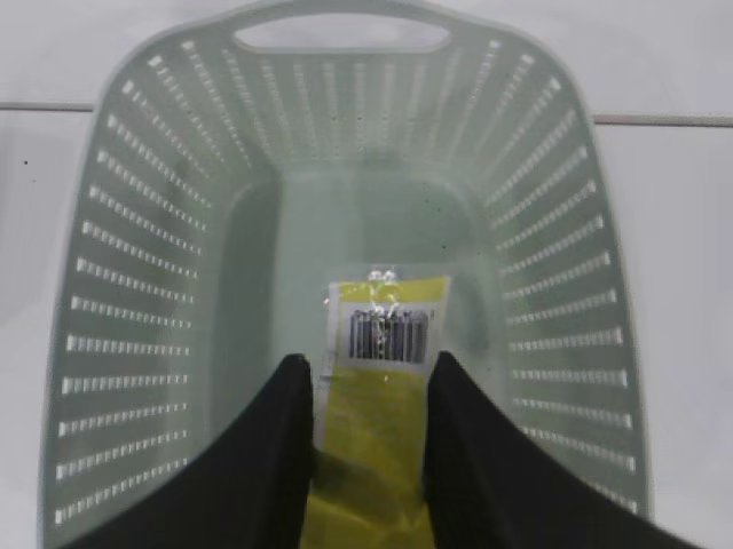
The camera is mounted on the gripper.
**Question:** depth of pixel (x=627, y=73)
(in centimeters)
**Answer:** about 26.7cm

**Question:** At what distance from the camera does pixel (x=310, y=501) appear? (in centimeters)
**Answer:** about 10.2cm

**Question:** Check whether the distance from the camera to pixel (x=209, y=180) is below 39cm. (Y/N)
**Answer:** Y

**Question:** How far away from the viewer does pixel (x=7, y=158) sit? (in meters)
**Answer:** about 0.256m

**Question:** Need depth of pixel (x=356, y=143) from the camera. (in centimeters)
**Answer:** about 24.1cm

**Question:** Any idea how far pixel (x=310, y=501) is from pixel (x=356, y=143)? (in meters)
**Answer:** about 0.167m

